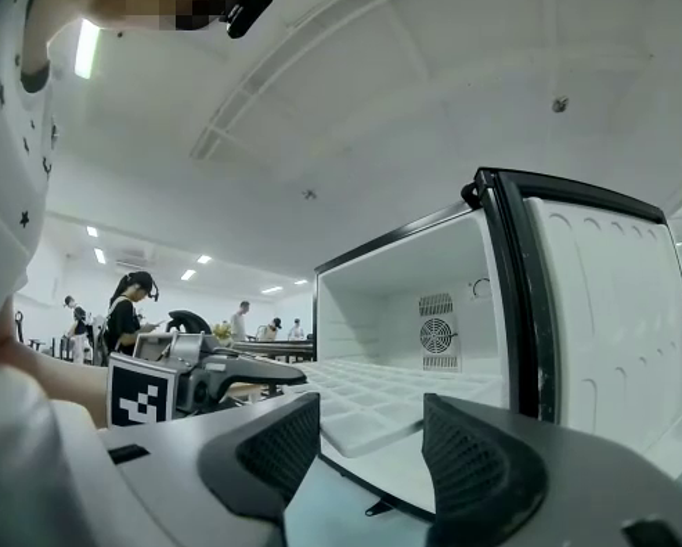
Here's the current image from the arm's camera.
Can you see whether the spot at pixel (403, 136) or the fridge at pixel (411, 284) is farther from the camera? The spot at pixel (403, 136).
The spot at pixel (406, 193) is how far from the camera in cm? 266 centimeters.
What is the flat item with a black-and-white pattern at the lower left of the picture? A square fiducial marker
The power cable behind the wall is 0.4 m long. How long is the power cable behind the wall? 0.4 m
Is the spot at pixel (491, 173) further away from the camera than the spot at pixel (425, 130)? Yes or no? No.
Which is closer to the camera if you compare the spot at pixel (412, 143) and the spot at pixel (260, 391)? The spot at pixel (260, 391).
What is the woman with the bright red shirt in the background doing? Her shirt is black, not red; she's standing looking down.
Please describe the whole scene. A gripper with dark textured fingertips is in front of an open fridge or freezer with a white interior, where a white gridded tray sticks out. Another gripper bearing a black-and-white marker is to the left, beside a person in light clothing with dark stars. Behind them is a bright white room with ceiling lights, tables and several people.
